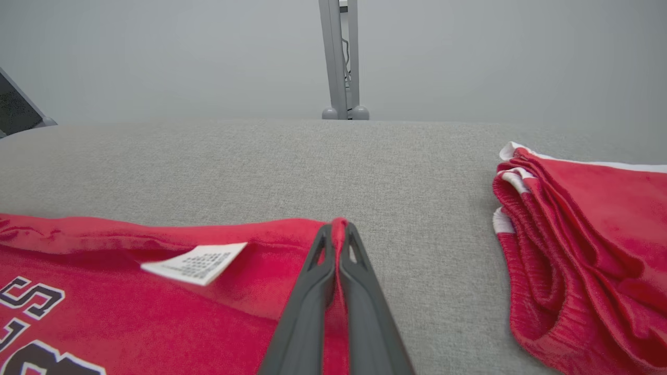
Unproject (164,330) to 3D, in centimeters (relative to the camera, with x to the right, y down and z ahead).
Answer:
(-10.2, 7.4, 15.4)

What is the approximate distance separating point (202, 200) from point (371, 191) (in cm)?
15.4

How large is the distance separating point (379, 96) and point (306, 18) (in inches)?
8.45

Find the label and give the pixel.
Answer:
(195, 263)

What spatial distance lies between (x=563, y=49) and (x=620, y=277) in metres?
0.539

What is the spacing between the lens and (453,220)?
0.197 meters

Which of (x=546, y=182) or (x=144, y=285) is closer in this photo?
(x=546, y=182)

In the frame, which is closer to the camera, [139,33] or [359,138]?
[359,138]

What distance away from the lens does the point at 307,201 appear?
0.221 m

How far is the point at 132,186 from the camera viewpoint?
10.30 inches

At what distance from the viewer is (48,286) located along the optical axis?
180 mm

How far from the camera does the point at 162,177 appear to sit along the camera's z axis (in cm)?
26.7

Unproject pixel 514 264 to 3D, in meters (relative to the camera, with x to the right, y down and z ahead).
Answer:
(0.115, 0.035, 0.161)

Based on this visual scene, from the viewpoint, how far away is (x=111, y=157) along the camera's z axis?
31.3cm

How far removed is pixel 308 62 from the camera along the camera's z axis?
0.548 metres

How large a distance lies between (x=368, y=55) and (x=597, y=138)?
41.3 centimetres

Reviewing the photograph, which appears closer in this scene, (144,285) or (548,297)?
(548,297)

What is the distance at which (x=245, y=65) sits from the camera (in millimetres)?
578
